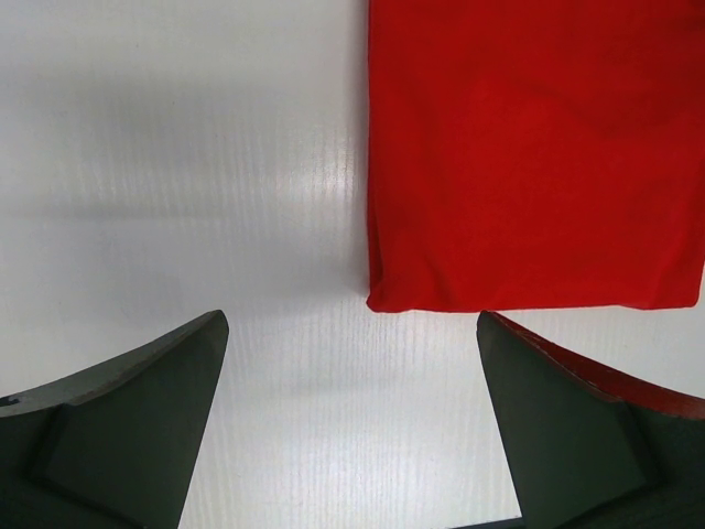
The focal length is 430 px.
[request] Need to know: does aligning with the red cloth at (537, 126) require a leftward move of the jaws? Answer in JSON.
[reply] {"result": false}
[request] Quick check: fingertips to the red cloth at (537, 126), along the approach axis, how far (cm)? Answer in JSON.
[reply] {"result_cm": 9.0}
